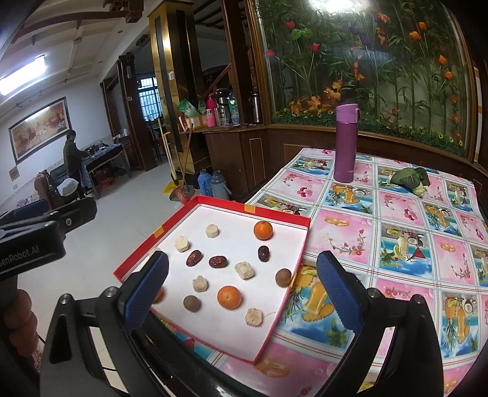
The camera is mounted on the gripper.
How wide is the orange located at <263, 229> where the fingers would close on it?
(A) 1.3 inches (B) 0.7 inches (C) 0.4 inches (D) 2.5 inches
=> A
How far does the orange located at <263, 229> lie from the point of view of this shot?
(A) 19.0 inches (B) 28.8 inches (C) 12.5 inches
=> C
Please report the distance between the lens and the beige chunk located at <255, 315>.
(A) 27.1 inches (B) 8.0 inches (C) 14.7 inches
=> B
